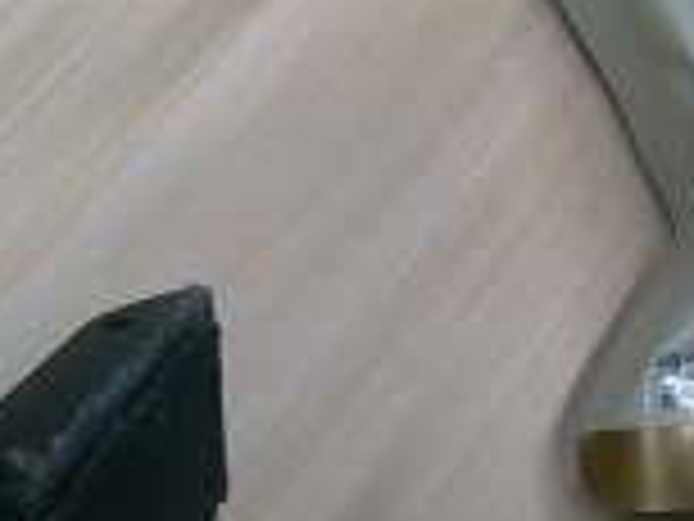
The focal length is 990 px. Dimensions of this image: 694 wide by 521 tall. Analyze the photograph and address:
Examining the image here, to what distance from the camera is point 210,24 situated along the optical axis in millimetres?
171

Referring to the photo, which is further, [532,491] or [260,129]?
[260,129]

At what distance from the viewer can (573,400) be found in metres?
0.138

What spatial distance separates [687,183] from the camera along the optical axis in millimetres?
140

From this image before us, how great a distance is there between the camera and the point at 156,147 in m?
0.159

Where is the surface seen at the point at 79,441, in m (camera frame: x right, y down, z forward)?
(-0.018, 0.013, 0.073)

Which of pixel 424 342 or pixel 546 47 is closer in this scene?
pixel 424 342

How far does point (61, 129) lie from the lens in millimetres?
161

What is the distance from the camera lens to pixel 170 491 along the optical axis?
8.5 cm

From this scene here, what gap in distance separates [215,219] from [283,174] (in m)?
0.013

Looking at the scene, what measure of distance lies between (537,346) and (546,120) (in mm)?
41

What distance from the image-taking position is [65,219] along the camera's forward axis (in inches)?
6.05

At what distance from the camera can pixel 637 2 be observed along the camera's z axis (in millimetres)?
149

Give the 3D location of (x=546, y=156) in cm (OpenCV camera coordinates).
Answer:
(3.3, -1.7, 15.8)

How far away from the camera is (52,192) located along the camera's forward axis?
0.156m

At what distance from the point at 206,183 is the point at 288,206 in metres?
0.013

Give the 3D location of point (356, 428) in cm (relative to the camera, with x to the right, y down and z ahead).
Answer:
(0.2, 2.3, 13.8)

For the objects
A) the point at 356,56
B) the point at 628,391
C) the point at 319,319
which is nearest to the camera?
the point at 628,391

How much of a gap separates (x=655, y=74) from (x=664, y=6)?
1.0 centimetres

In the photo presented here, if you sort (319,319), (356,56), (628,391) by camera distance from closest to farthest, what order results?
1. (628,391)
2. (319,319)
3. (356,56)

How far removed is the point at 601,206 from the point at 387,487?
5.6 cm

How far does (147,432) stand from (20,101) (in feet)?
0.319
